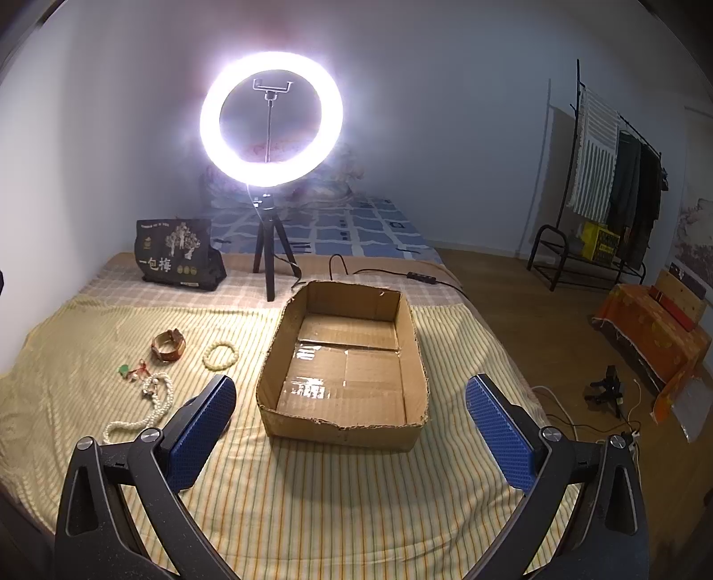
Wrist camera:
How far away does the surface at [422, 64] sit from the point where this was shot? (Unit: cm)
Its depth is about 122.7 cm.
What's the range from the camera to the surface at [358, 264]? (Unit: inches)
Looks like 27.0 in.
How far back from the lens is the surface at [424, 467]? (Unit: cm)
Estimated at 24.7 cm.
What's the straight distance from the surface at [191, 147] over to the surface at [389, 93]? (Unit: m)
Around 1.191 m.
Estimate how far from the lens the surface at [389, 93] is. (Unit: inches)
The surface at [389, 93] sits about 53.0 in away.
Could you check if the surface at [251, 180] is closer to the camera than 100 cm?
Yes
